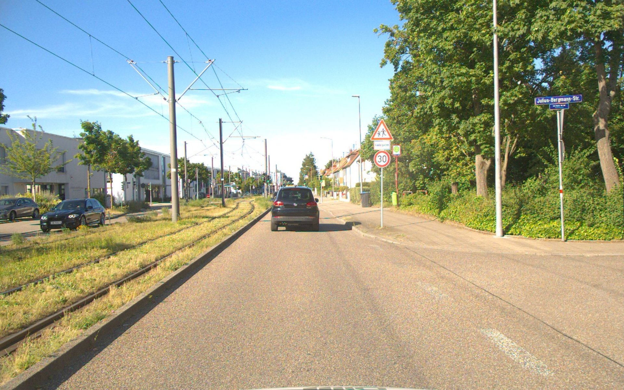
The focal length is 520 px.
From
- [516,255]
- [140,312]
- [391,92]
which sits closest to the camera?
[140,312]

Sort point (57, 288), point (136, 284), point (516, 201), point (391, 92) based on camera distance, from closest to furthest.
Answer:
point (57, 288), point (136, 284), point (516, 201), point (391, 92)

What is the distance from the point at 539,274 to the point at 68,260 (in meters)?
9.64

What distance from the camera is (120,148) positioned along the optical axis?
158 feet

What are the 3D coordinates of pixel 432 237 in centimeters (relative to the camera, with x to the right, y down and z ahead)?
(344, 129, 1560)

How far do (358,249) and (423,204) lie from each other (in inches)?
446

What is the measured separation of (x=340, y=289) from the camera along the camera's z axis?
8.22 meters

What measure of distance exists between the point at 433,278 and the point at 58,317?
5.94 meters

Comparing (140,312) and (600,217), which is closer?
(140,312)

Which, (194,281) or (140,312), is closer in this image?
(140,312)

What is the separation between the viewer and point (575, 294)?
7.77 meters

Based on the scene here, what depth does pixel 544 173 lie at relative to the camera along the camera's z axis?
19957mm

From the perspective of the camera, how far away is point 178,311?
6834 mm

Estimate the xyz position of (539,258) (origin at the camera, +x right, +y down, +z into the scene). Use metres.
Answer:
(4.88, 1.40, 11.55)

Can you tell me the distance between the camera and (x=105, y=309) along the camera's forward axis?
22.0ft

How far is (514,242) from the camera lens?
14.1 metres

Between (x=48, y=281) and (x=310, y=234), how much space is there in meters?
10.9

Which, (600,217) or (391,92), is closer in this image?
(600,217)

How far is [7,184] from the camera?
47049 mm

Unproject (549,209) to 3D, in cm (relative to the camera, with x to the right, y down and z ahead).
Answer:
(698, 50, 1578)

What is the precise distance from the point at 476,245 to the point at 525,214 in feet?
10.1

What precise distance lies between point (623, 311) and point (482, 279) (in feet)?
8.51

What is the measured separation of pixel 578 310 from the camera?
6762 mm
